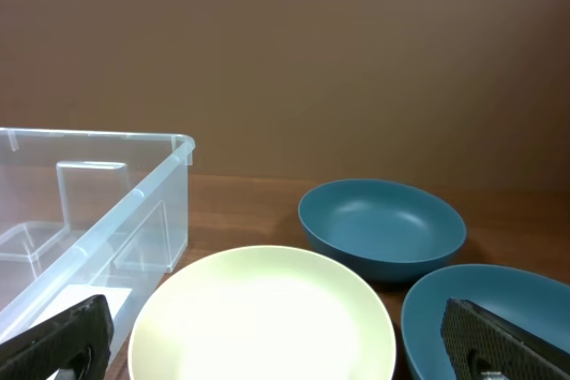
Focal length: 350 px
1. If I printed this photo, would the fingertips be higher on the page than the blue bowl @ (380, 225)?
No.
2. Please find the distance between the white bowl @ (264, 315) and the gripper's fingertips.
26.6 cm.
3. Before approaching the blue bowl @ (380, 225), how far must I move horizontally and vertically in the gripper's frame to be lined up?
Right: 13.1 cm / down: 18.5 cm.
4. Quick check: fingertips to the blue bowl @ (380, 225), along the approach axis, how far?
35.3 cm.
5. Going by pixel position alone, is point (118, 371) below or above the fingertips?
Below.
